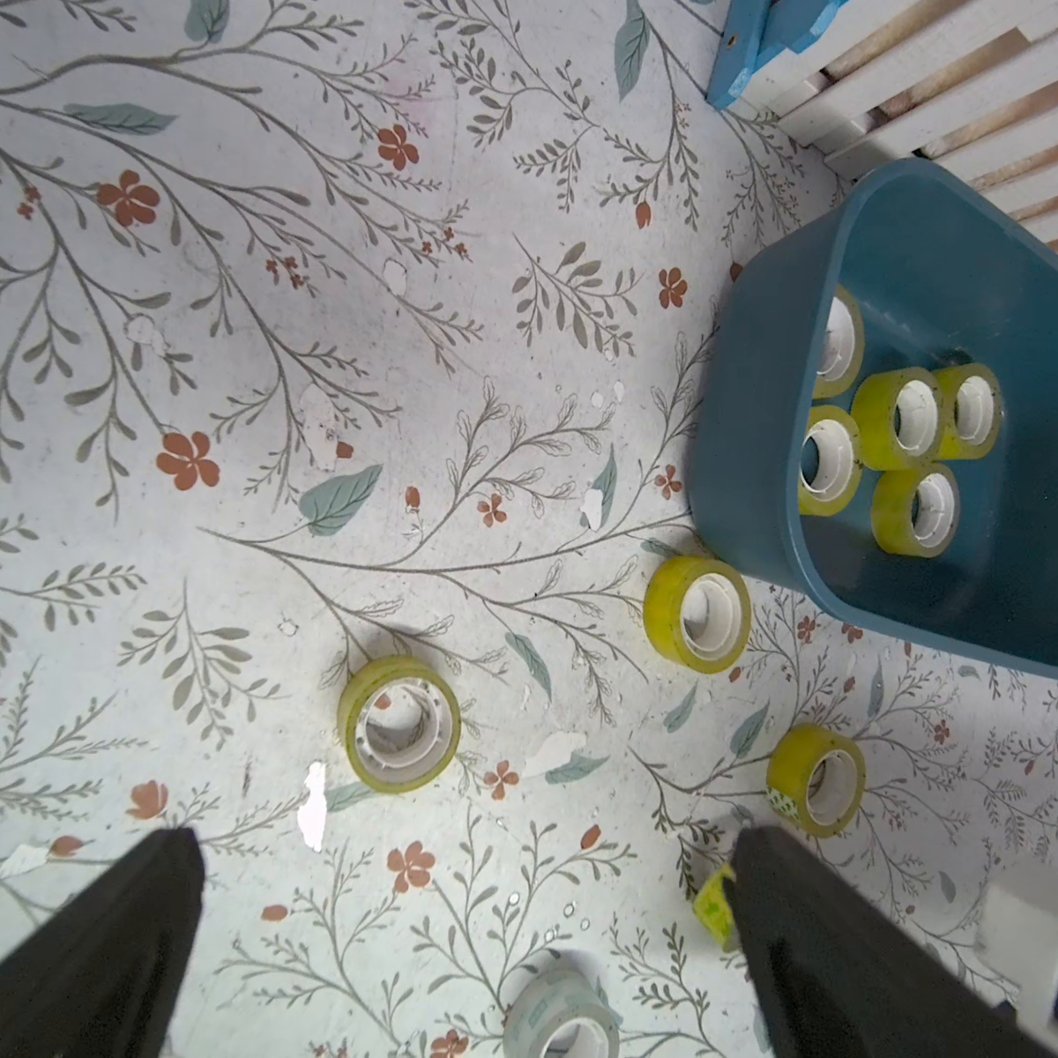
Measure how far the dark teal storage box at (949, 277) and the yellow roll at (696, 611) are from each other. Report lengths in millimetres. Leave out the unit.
193

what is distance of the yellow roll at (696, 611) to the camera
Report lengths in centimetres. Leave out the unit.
27.0

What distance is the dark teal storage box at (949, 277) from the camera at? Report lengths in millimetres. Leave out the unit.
280

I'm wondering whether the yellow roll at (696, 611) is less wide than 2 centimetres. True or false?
false

